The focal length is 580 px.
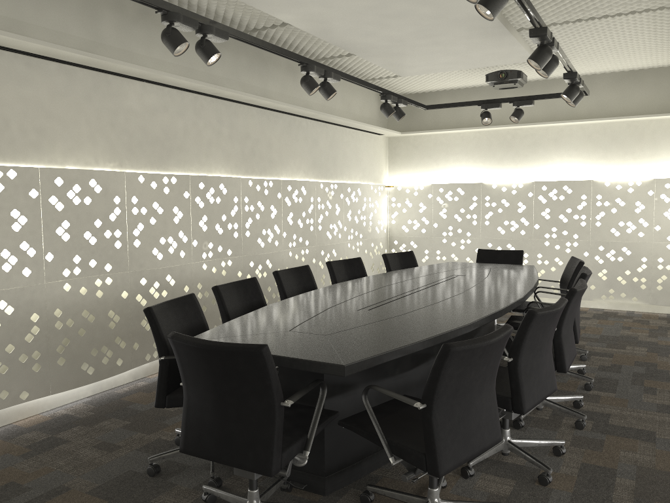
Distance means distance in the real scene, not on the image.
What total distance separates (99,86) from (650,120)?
5.34 meters

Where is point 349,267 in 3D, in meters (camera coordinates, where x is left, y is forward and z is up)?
(-0.12, 4.57, -0.13)

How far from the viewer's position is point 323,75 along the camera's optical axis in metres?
3.84

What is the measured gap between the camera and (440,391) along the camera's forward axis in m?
1.87

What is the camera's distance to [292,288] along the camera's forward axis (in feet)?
12.8

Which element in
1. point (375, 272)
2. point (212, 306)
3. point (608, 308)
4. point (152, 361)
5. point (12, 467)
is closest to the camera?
point (12, 467)

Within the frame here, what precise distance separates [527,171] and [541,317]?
4.63m

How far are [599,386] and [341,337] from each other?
7.36 feet

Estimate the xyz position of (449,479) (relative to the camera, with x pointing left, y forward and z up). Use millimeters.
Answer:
(-496, 2520, -988)

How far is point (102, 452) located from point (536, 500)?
200cm

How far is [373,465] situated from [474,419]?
76 cm

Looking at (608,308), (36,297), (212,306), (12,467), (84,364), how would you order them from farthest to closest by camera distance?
(608,308), (212,306), (84,364), (36,297), (12,467)

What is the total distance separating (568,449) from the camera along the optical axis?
2.80 meters

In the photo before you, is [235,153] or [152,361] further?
[235,153]

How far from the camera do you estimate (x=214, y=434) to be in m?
2.00

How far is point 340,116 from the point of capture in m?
6.36

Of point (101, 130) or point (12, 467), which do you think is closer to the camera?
point (12, 467)

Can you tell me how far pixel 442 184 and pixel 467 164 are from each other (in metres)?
0.39

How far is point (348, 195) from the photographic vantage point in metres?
6.44

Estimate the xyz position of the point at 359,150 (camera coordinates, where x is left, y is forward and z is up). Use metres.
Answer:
(-0.29, 6.78, 1.17)

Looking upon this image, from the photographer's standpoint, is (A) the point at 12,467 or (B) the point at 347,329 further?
(A) the point at 12,467

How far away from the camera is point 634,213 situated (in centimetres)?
604

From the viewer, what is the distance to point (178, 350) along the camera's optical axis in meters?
2.01
